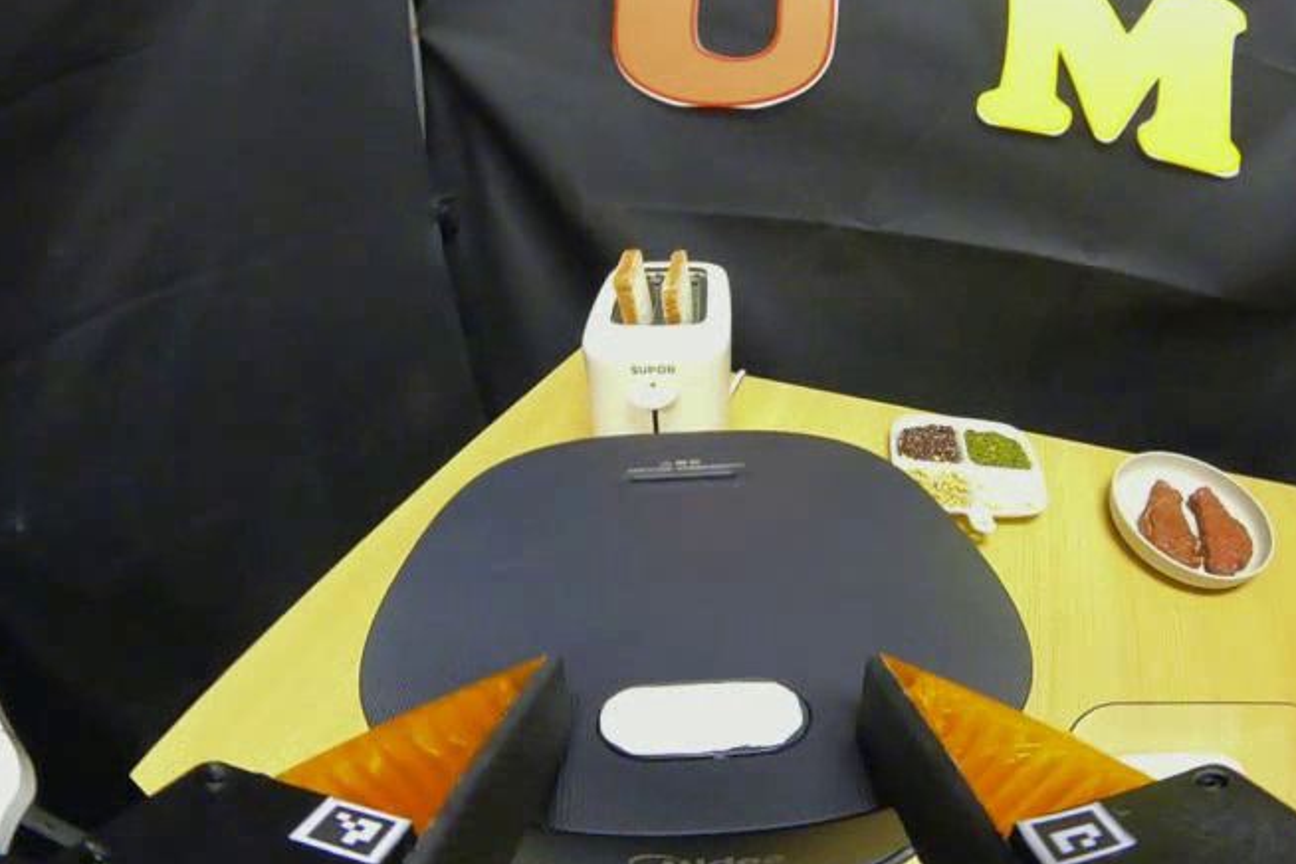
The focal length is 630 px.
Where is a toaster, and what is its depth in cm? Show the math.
Location: (658, 345)
Edges: (583, 352), (729, 345)
Apparent span = sqrt((729 - 583)^2 + (352 - 345)^2) = 146 px
Real span ≈ 10.8 cm
Distance from the camera = focal length * real span / apparent span = 630 * 10.8 / 146 = 46.6 cm
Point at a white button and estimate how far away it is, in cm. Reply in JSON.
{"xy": [700, 720], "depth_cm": 13.3}
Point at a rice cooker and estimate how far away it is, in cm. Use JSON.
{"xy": [698, 585], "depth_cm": 17.4}
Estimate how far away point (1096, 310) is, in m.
0.668
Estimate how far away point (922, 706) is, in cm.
11.8
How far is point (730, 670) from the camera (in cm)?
14.7
